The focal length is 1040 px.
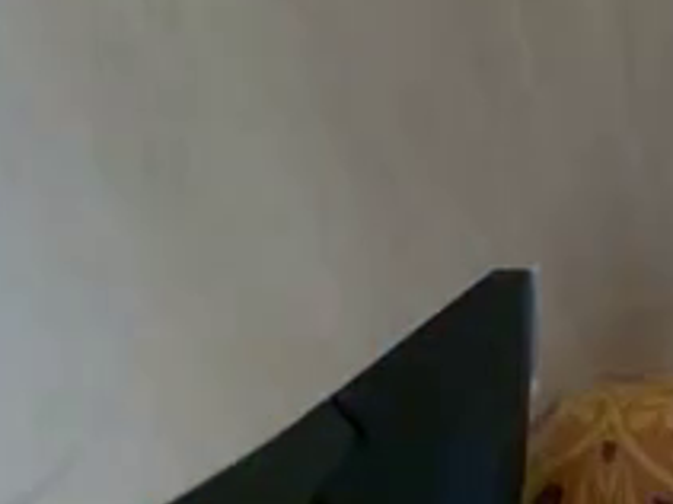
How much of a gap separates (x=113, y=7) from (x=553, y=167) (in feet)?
0.16

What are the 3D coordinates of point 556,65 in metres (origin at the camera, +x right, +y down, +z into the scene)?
(0.023, -0.019, 0.105)

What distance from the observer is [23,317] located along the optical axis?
0.13m

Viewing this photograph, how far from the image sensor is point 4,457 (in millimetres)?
140

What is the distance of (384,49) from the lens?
10.8cm

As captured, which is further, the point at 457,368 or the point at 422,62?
the point at 422,62

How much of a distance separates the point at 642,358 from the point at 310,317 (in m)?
0.04

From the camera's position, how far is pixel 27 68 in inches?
4.54

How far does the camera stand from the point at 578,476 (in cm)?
9.5

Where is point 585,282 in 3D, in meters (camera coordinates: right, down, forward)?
(0.028, 0.004, 0.116)

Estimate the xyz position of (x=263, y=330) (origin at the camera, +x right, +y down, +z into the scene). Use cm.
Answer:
(-0.8, 0.9, 12.6)

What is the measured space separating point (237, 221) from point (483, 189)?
0.03 m

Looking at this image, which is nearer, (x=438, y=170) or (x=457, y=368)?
(x=457, y=368)

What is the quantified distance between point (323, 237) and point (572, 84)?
33mm

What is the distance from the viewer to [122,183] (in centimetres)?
12.0

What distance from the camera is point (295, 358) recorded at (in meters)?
0.13

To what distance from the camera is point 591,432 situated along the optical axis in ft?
0.32

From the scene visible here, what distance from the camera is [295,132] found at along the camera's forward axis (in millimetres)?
114

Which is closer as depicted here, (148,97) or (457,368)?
(457,368)

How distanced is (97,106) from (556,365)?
0.191 feet
